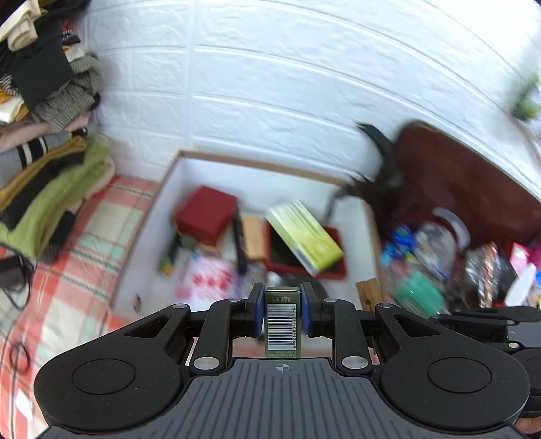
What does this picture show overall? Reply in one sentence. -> An open white box of assorted items sits by a white brick-patterned wall, with a stack of folded cloths to the left, more clutter to the right and a black game controller in the foreground.
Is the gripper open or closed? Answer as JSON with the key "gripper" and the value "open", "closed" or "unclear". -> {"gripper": "unclear"}
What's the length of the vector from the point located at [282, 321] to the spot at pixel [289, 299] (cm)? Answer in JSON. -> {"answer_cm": 1.2}
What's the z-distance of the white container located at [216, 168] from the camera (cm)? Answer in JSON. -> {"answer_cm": 38.4}
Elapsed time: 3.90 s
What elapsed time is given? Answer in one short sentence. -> The elapsed time is 3.90 s.
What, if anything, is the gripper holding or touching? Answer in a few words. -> Unclear; no grasp is plainly visible
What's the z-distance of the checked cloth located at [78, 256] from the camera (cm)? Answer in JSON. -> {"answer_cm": 32.4}
